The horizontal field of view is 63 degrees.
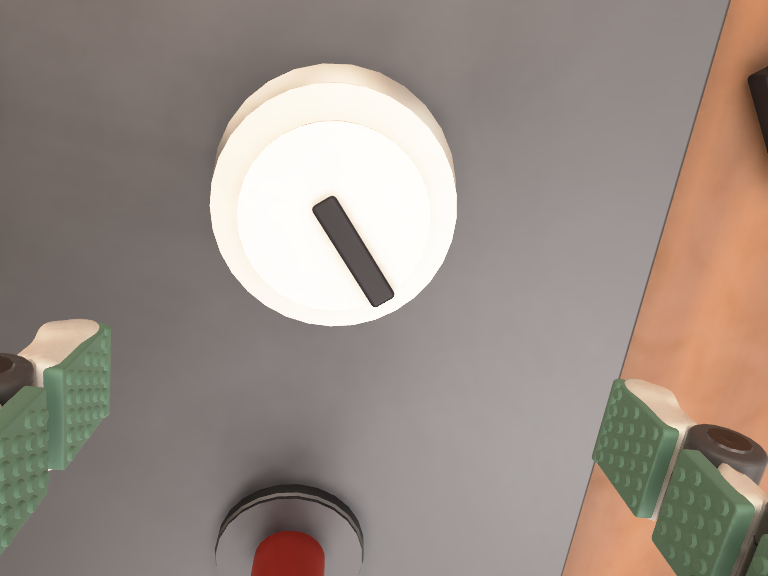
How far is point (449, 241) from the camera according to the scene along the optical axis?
0.198 m

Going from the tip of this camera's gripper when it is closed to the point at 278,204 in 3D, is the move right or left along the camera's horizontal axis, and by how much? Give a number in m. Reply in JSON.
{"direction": "left", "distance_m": 0.026}

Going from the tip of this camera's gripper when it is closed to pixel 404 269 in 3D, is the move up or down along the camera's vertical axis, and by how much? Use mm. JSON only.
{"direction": "up", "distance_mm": 31}

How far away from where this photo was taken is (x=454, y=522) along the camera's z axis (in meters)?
0.295

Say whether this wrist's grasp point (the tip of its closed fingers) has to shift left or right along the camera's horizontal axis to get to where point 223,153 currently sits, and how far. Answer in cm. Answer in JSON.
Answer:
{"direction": "left", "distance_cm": 4.3}

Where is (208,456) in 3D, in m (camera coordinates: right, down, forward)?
(-0.077, 0.074, 0.275)

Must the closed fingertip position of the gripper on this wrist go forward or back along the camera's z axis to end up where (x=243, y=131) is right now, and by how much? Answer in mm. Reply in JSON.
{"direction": "forward", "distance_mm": 35}

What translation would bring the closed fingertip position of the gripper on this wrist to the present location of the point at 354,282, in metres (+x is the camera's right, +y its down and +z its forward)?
(-0.005, -0.027, 0.041)

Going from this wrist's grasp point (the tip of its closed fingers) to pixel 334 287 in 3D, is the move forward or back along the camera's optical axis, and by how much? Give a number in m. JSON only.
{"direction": "forward", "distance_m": 0.041}

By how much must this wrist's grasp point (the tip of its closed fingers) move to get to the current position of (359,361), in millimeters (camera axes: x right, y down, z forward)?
(-6, 6, 117)

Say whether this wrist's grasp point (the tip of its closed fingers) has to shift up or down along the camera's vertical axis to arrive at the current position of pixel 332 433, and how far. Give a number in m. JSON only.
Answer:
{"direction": "down", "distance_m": 0.039}

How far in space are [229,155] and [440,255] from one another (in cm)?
7.1

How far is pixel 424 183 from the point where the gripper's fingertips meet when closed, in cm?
6.9

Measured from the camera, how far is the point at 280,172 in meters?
0.177

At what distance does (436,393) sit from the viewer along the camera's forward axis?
0.272 m

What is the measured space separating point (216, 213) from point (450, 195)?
0.071m

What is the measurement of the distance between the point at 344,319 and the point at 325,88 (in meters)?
0.071

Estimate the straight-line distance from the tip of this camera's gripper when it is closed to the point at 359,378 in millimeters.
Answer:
121

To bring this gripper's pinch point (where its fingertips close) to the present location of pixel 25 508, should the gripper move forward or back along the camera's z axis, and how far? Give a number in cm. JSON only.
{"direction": "back", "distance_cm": 4.2}

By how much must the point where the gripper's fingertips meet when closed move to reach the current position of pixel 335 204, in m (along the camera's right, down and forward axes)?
(-0.010, -0.049, 0.030)
